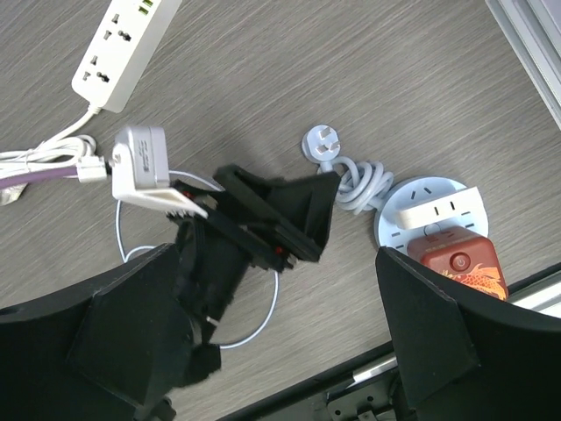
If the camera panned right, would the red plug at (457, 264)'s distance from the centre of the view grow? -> no
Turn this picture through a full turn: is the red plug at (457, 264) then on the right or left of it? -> right
